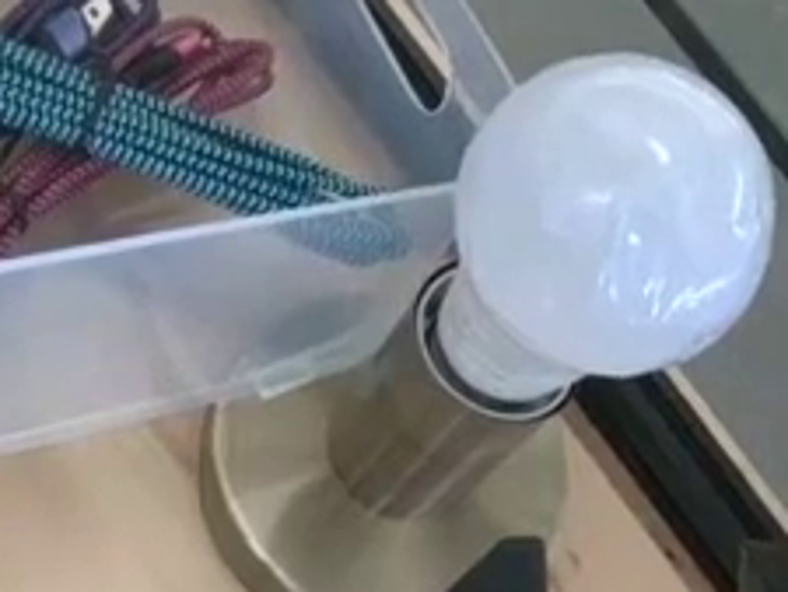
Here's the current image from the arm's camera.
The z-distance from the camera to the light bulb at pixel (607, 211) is 19.3 cm.
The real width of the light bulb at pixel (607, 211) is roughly 5.7 cm.
